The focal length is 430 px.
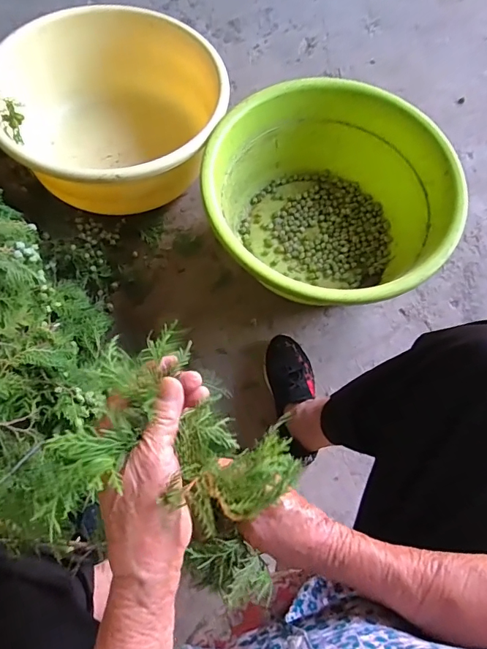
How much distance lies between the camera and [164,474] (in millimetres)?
258

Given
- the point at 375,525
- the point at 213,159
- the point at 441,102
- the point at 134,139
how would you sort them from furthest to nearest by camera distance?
the point at 441,102 → the point at 134,139 → the point at 213,159 → the point at 375,525

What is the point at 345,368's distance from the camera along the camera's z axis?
820mm

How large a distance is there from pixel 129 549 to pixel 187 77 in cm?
88.4

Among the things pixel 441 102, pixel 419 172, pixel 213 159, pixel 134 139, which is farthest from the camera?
pixel 441 102

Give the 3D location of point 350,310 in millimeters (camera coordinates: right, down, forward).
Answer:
(211, -27, 854)

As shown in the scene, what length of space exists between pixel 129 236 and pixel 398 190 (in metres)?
0.542

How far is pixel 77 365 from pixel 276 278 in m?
0.359

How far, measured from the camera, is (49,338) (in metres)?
0.693

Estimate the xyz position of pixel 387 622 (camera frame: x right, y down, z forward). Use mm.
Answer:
(108, 224, 325)

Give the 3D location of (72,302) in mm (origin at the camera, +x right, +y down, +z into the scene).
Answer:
(-299, -38, 756)

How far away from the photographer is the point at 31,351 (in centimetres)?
65.6

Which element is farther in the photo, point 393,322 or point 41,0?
point 41,0

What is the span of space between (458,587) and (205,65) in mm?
913

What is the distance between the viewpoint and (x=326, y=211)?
907 millimetres

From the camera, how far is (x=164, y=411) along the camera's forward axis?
0.279 m

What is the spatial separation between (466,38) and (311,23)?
386 mm

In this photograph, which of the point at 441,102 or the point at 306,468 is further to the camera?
the point at 441,102

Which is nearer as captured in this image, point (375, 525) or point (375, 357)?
point (375, 525)

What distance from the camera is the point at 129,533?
0.808ft

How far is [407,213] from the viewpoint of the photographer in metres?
0.843

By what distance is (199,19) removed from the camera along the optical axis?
1106mm

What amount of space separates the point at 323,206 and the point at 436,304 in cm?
30.5
